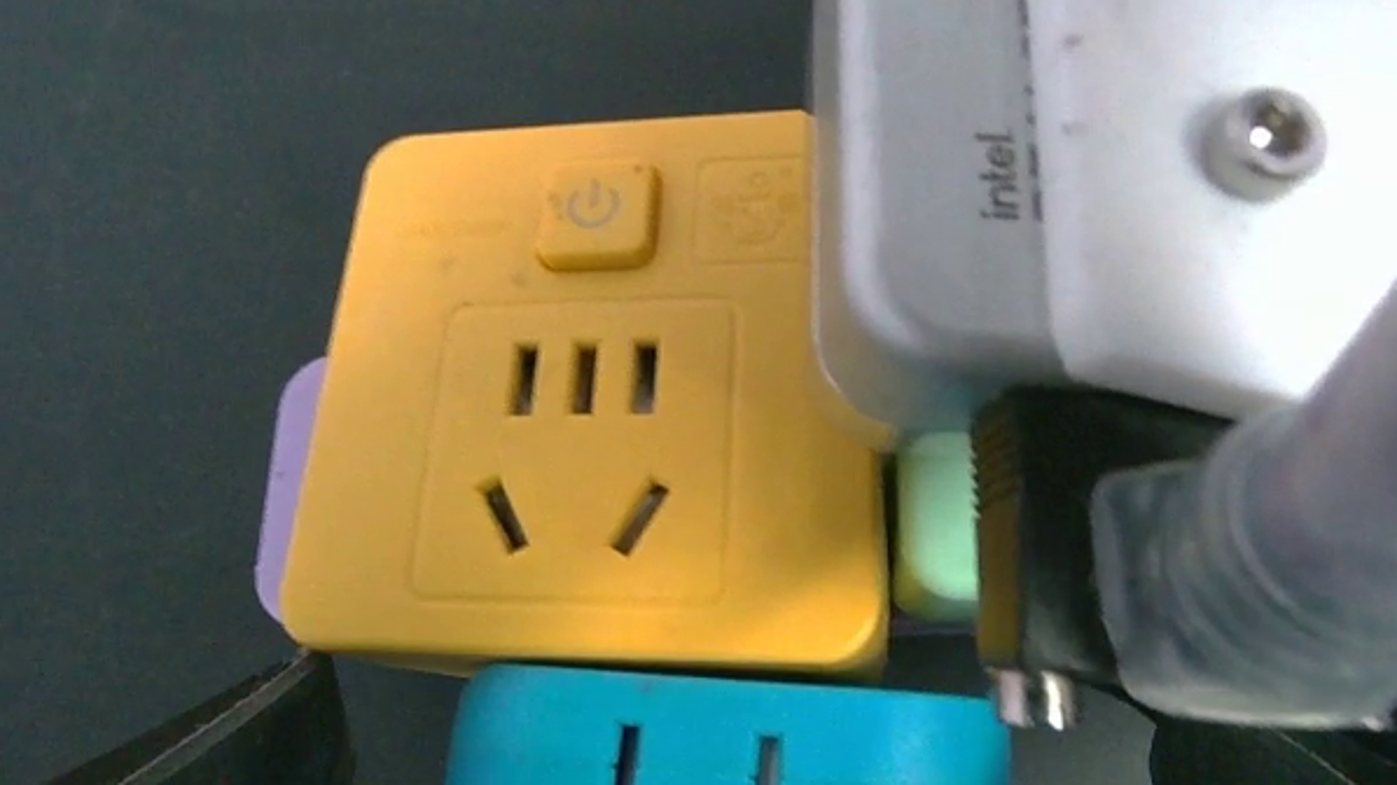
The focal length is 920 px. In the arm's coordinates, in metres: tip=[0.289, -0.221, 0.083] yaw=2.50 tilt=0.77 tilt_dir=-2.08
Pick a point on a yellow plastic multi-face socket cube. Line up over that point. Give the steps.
Yellow plastic multi-face socket cube: at (582, 440)
Where the gripper would land: (753, 716)
Error right in the picture ~ -0.013 m
Error up in the picture ~ 0.024 m
Picture right, in the arm's axes = (cos(yaw), sin(yaw)) = (cos(2.50), sin(2.50)) = (-0.801, 0.598)
Picture up, in the arm's axes = (-sin(yaw), cos(yaw)) = (-0.598, -0.801)
Move = error right * picture right + error up * picture up = -0.013 * (-0.801, 0.598) + 0.024 * (-0.598, -0.801) = (-0.004, -0.027) m
Goal = tip + move = (0.289, -0.221) + (-0.004, -0.027) = (0.285, -0.248) m
Length of the move = sqrt((-0.004)**2 + (-0.027)**2) = 0.027 m
Lined up before moving (within 0.02 m)? 0.027 >= 0.02, so no
